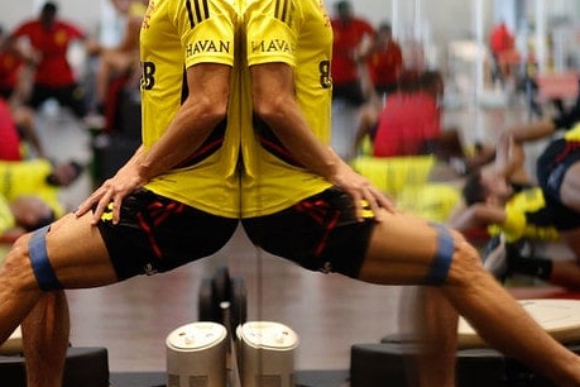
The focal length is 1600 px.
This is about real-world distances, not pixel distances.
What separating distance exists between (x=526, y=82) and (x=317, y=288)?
19.7ft

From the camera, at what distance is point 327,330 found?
5.81m

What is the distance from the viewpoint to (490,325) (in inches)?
131

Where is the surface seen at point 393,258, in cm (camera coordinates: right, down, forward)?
(21, 13, 330)

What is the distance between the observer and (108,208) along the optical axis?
3.28m

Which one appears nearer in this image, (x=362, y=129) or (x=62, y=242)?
(x=62, y=242)

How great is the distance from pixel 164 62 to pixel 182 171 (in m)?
0.24

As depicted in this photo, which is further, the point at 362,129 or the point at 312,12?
the point at 362,129

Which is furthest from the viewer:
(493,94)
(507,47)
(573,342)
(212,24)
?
(507,47)

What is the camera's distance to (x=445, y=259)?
3.30 m

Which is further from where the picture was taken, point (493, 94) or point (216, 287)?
point (493, 94)

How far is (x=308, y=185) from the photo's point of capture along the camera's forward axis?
331cm

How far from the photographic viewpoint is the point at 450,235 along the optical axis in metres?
3.33

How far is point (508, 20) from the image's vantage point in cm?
1556

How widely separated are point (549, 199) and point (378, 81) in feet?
2.70

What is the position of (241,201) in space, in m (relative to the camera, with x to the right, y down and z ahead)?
(-0.10, 0.02, 3.35)

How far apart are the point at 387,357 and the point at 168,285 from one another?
3.02 meters

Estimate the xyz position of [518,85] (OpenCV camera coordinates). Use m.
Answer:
(1.71, -0.81, 11.94)

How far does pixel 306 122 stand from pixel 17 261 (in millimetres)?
662

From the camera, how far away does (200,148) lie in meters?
3.27

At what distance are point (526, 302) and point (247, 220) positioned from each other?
1.63m

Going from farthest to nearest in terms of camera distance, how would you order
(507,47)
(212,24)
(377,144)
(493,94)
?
(507,47) > (493,94) > (377,144) > (212,24)

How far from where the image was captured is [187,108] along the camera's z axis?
3.20m
